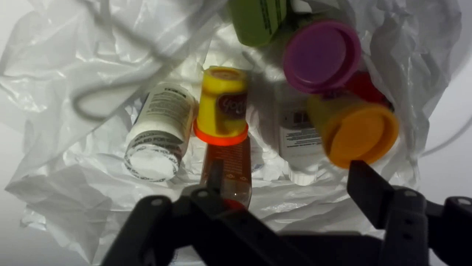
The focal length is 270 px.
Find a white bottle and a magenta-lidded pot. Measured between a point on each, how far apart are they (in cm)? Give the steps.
White bottle: pixel (162, 129), depth ≈ 20.2 cm
Magenta-lidded pot: pixel (320, 55), depth ≈ 18.5 cm
Difference across the image ≈ 12.4 cm
Depth difference = 20.2 - 18.5 = 1.7 cm
Distance = sqrt(difference across the image^2 + depth difference^2) = sqrt(12.4^2 + 1.7^2) = 12.5 cm
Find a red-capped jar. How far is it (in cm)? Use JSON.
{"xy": [228, 163], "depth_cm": 23.9}
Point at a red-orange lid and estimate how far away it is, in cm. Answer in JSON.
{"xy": [221, 140], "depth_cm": 22.3}
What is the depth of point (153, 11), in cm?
13.6
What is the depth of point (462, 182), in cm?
35.9
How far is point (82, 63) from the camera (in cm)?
14.8
